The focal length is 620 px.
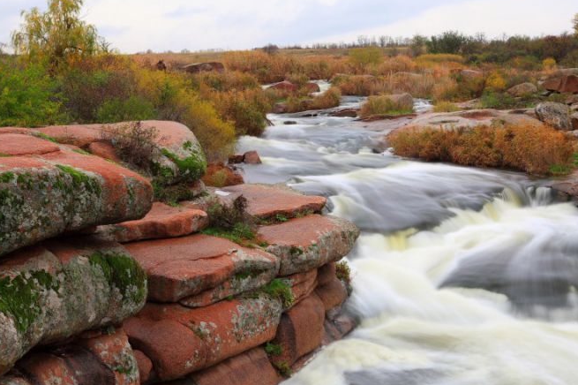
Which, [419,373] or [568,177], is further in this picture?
[568,177]

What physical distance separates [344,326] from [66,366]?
4055mm

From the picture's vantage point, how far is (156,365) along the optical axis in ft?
18.7

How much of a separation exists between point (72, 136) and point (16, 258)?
3.12 m

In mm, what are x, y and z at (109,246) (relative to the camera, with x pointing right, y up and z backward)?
(-1643, -498, -5660)

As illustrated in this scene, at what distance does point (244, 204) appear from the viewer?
805 centimetres

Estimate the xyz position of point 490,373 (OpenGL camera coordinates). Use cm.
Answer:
(230, -207, -706)

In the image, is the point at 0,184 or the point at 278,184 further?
the point at 278,184

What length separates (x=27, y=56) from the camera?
51.7 feet

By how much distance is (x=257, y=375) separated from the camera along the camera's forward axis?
6.52 meters

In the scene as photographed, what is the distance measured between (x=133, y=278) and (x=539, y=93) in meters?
22.3

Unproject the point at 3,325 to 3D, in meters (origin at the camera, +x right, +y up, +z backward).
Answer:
(-1.97, -0.92, -4.25)

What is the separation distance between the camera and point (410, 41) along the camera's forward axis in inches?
2394

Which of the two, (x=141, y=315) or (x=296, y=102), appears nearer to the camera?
(x=141, y=315)

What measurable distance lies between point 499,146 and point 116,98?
985cm

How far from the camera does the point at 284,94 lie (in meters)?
27.9

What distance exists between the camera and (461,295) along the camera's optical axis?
9.24 meters

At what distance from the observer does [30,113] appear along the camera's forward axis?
10.2 meters

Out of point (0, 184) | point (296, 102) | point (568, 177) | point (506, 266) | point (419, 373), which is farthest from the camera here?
point (296, 102)

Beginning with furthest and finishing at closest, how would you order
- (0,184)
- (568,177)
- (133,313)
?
(568,177) → (133,313) → (0,184)

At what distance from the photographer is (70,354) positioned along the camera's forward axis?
5025 mm

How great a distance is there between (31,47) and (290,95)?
1302cm

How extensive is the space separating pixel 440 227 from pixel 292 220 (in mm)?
4239
